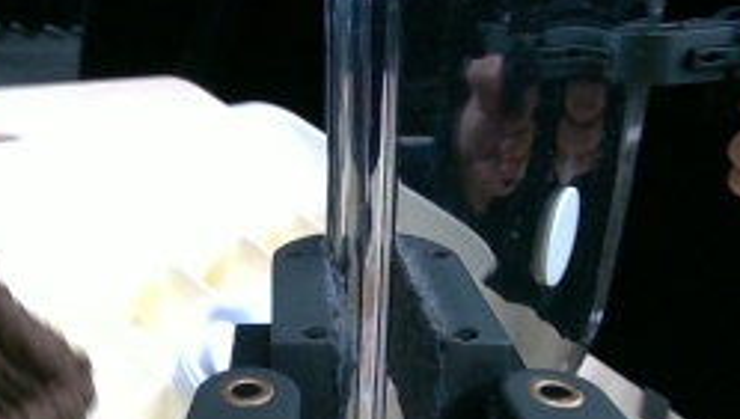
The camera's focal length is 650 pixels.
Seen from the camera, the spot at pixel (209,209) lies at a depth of 17.4 inches.
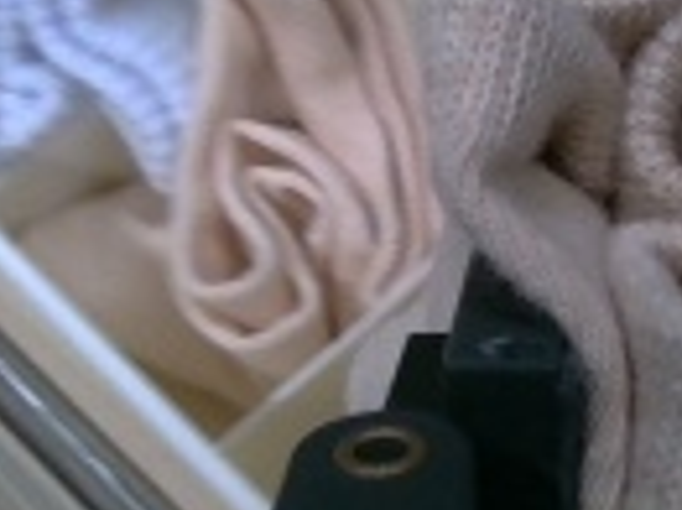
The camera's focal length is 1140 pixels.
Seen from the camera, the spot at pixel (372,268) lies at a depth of 7.0 inches.
